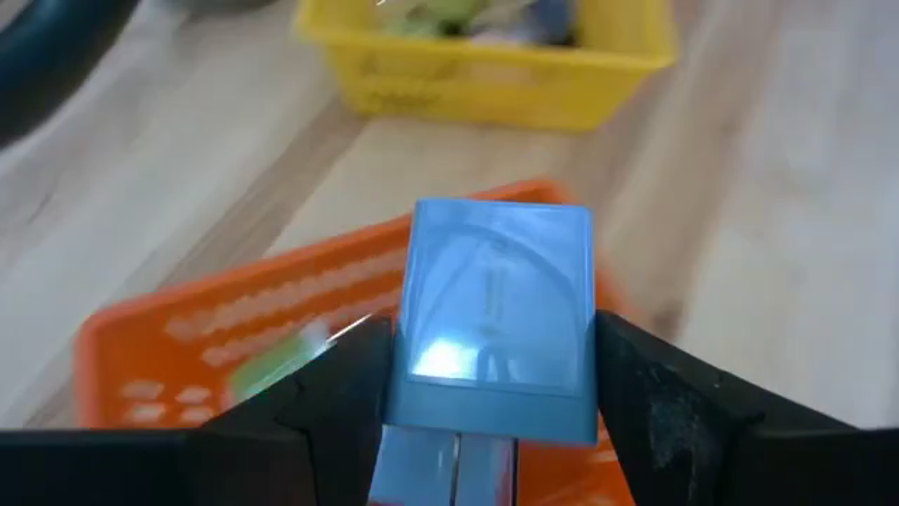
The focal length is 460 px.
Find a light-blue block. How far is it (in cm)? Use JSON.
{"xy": [495, 312], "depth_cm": 10.0}
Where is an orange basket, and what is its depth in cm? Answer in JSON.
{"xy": [183, 338], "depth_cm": 14.4}
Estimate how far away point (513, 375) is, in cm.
9.4
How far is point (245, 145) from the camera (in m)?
0.22
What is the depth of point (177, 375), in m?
0.15
